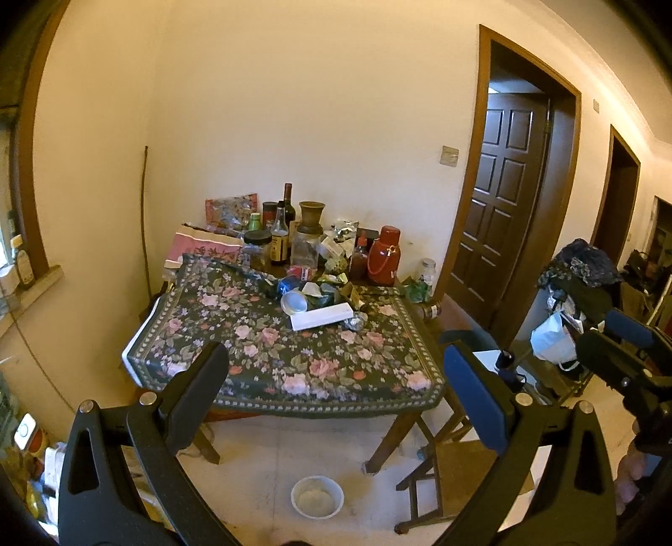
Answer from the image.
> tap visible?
Nope.
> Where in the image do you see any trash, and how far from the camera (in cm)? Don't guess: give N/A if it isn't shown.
[321, 303], 67.2 centimetres
